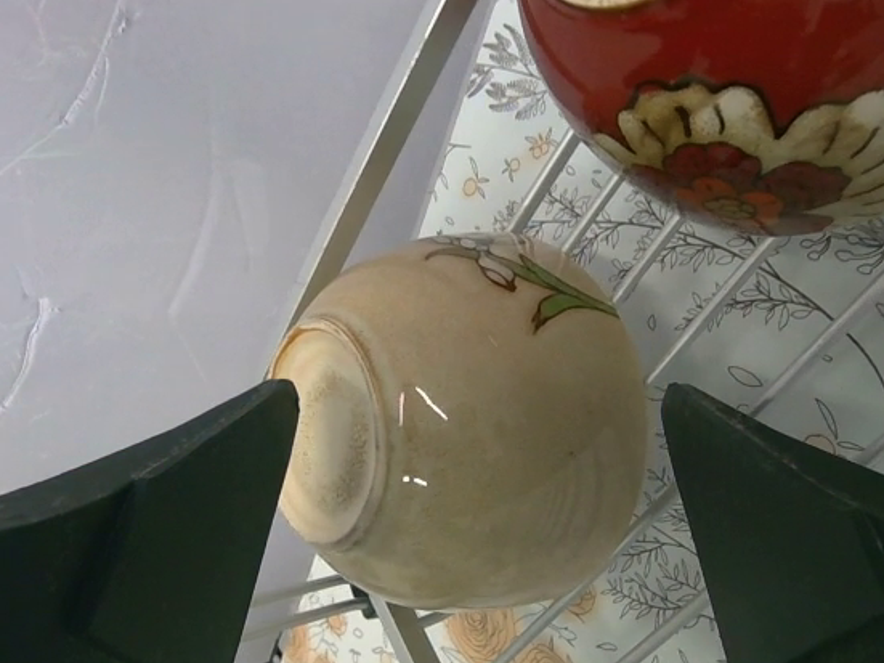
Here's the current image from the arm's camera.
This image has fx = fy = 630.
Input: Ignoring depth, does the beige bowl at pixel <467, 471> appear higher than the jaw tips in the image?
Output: no
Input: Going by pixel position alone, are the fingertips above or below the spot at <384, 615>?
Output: above
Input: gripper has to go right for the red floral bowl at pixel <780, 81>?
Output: yes
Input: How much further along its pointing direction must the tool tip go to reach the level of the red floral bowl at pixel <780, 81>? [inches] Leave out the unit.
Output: 0.3
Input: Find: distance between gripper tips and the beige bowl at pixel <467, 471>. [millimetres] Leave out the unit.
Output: 18
